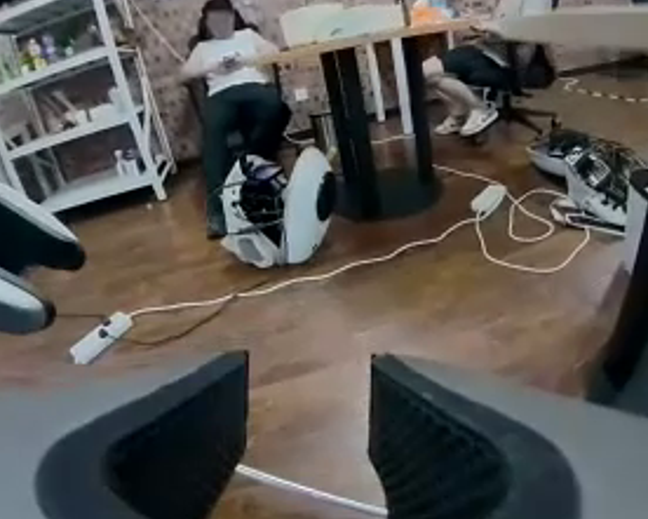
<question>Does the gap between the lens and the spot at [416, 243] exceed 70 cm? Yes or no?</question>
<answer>yes</answer>
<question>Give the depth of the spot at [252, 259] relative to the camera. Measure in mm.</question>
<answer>1259 mm</answer>
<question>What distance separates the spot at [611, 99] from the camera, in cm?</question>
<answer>220.5 cm</answer>
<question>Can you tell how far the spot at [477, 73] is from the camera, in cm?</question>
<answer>171.1 cm</answer>
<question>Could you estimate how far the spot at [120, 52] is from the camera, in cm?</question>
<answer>181.6 cm</answer>
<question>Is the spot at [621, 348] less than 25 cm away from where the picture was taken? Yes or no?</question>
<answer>no</answer>
